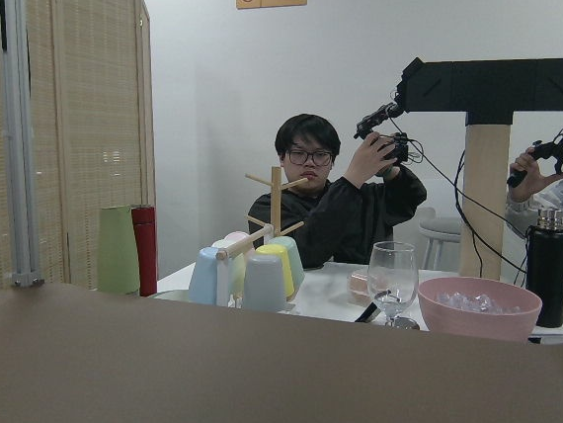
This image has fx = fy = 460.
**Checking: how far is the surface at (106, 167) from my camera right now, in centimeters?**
Approx. 175.7 centimeters.

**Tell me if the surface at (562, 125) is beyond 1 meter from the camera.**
Yep.

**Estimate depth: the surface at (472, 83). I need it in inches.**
Approx. 42.7 inches.

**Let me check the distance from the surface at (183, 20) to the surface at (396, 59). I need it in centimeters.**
Approx. 121.8 centimeters.

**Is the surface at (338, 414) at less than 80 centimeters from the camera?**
Yep.

